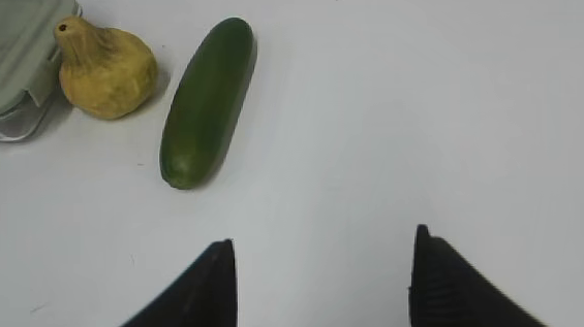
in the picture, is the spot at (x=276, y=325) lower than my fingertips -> yes
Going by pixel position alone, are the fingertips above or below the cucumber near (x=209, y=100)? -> below
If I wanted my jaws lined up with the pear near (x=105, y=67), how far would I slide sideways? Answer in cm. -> 16.3 centimeters left
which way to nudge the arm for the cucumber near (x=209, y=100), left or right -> left
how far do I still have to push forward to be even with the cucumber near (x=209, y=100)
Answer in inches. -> approx. 11.5 inches
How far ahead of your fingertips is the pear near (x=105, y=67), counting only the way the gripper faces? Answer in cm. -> approx. 29.4 centimeters
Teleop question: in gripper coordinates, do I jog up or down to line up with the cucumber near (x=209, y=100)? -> down
